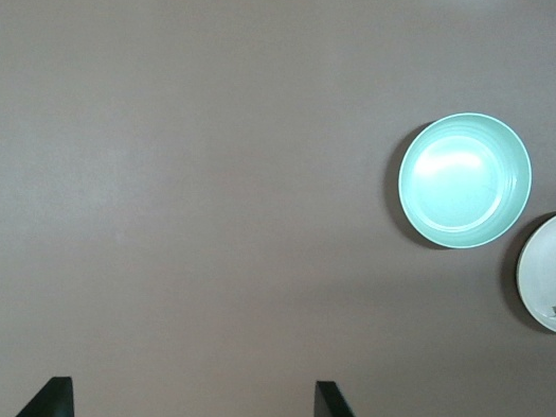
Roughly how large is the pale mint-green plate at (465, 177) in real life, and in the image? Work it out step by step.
Actual size ≈ 19.7 cm
Edges: (465, 114), (465, 247)
Size in pixels = 247 − 114 = 133 px
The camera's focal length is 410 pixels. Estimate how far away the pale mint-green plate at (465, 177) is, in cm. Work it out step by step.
Distance from the camera = focal length × actual size ÷ size in pixels = 410 × 19.7 ÷ 133 = 60.7 cm
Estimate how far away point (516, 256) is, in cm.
64.0
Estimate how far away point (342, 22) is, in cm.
60.3
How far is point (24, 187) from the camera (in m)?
0.625
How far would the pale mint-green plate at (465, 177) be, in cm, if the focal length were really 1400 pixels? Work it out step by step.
Distance from the camera = focal length × actual size ÷ size in pixels = 1400 × 19.7 ÷ 133 = 207.4 cm
